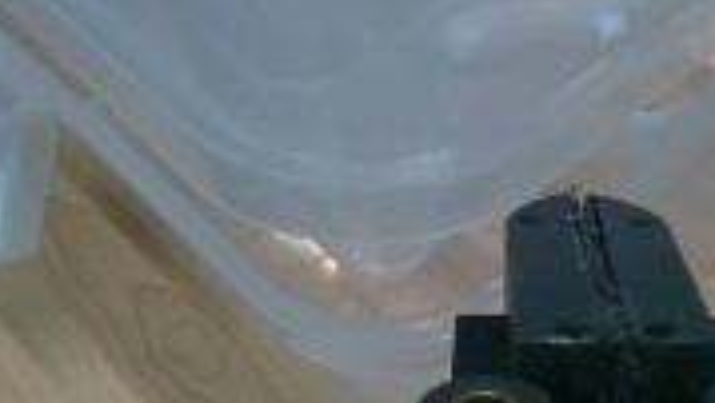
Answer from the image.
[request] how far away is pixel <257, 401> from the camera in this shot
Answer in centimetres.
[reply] about 25.7 cm
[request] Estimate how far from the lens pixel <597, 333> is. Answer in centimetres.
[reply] about 8.1 cm
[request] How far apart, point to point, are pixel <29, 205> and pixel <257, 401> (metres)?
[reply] about 0.081 m
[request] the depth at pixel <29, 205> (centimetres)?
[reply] about 23.4 cm
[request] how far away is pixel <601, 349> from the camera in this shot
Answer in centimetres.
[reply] about 8.0 cm
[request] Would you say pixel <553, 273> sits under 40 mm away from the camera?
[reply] nope
